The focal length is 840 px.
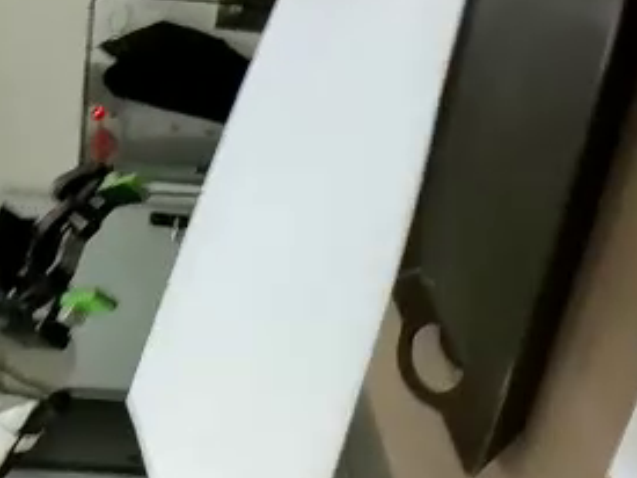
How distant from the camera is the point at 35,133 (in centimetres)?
416.3

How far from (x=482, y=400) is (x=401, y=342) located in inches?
4.43

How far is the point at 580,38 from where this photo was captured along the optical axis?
1.497 feet

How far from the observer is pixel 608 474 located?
0.40 meters

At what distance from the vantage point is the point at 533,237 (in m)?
0.50

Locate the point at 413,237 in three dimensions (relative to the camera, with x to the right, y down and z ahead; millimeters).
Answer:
(86, -1, 753)

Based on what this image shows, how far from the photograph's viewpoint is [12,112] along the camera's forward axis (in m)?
4.09

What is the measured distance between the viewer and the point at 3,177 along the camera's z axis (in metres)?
4.26

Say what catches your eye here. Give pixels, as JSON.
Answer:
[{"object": "held sheet", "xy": [316, 249]}]

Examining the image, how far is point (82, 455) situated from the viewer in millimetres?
5309

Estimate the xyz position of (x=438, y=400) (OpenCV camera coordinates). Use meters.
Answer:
(0.086, 0.115, 0.588)

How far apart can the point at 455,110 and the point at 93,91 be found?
12.032 feet

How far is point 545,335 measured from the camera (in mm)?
460
